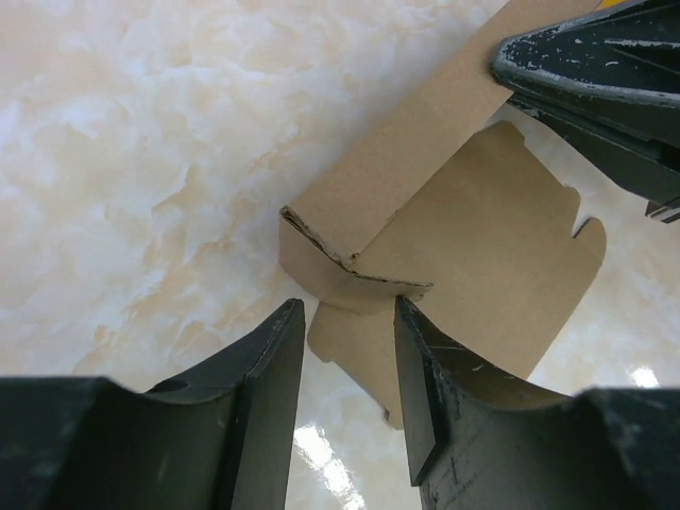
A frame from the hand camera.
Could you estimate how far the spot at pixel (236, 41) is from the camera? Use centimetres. It's 20.2 cm away.
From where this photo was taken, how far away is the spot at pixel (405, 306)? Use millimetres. Looks like 133 mm.
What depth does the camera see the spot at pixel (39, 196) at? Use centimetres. I'd estimate 17.4 cm.
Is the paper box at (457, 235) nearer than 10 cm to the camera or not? No.
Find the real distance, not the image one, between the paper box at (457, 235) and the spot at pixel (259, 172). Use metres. I get 0.106 m.
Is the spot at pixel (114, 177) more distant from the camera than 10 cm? Yes.
